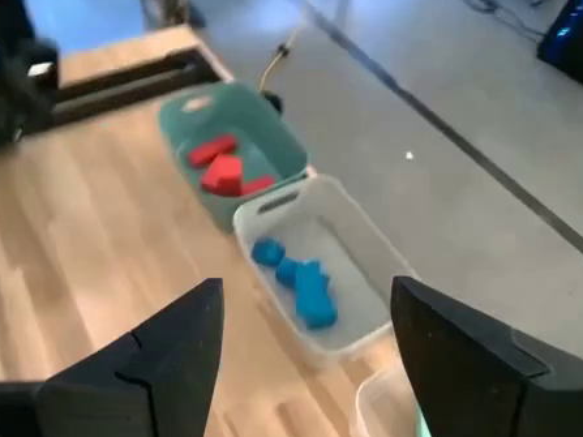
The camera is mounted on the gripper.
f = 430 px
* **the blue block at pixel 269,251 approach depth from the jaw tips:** 380 mm
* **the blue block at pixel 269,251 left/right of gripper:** left
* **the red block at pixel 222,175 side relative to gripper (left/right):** left
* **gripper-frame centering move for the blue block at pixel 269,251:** left 16 mm, down 161 mm
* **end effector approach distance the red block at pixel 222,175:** 411 mm
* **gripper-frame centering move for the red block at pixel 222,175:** left 74 mm, down 74 mm
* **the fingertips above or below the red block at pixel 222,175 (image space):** below
